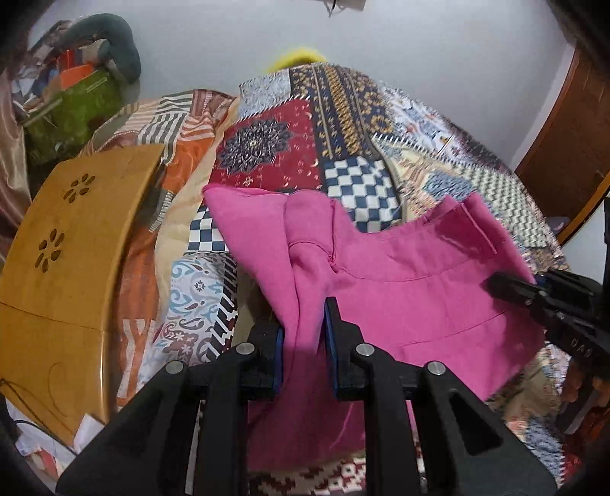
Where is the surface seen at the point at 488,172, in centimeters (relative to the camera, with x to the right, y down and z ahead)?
(40.1, -16.1, 38.2)

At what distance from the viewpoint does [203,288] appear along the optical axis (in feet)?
0.54

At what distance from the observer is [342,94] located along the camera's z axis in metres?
0.36

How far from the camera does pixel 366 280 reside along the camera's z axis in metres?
0.14

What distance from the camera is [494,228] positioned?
13.5cm

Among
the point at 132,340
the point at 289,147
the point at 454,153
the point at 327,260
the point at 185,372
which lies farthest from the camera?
the point at 454,153

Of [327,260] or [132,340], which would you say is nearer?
[327,260]

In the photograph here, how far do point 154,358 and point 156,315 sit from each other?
144 mm

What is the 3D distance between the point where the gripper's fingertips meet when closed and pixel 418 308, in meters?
0.08

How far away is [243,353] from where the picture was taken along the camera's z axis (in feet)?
0.24

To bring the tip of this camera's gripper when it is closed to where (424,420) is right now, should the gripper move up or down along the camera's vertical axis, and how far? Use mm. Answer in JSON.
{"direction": "down", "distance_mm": 19}

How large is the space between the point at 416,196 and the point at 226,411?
29.1 cm

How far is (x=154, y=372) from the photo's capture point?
10.7 centimetres

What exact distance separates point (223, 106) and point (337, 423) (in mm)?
659

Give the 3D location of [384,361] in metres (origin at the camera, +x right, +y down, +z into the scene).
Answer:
(0.026, 0.038, 0.068)

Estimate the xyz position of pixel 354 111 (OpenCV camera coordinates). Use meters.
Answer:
(0.079, -0.220, 0.337)

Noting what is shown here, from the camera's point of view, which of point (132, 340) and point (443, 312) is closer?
point (443, 312)

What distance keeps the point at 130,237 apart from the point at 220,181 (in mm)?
157

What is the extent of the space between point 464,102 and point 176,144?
1.70 meters

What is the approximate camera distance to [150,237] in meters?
0.30

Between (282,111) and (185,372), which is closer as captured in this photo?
(185,372)

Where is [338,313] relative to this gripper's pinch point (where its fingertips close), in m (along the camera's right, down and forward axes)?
(0.015, -0.004, -0.029)

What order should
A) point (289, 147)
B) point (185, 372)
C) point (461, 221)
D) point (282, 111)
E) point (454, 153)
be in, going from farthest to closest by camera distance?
point (454, 153) > point (282, 111) > point (289, 147) > point (461, 221) > point (185, 372)

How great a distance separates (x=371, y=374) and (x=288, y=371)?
42 millimetres

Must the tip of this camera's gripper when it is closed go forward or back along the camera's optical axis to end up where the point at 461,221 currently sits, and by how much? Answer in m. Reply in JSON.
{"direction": "forward", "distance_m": 0.027}

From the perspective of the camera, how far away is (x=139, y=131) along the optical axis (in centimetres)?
41.0

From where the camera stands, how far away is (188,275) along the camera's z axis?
0.17m
